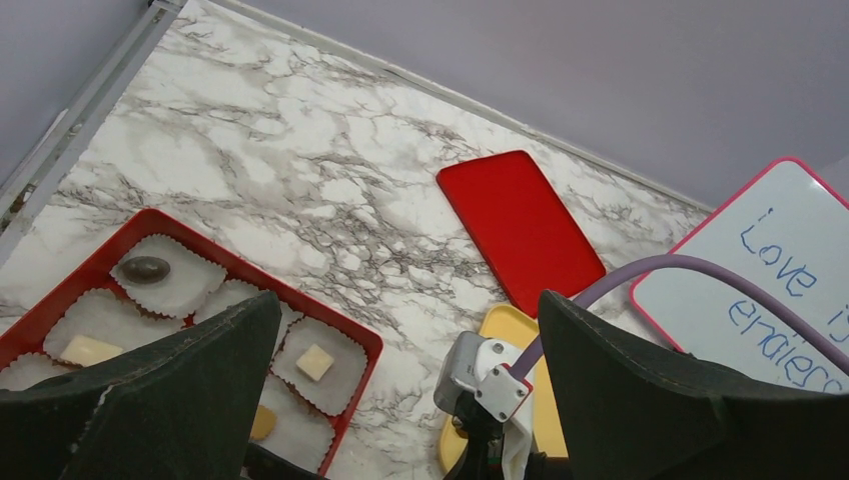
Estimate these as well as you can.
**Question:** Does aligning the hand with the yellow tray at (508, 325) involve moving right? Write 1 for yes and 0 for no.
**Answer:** 1

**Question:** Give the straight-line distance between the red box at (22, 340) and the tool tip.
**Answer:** Roughly 345mm.

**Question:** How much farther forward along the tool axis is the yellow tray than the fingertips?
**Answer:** Roughly 196mm.

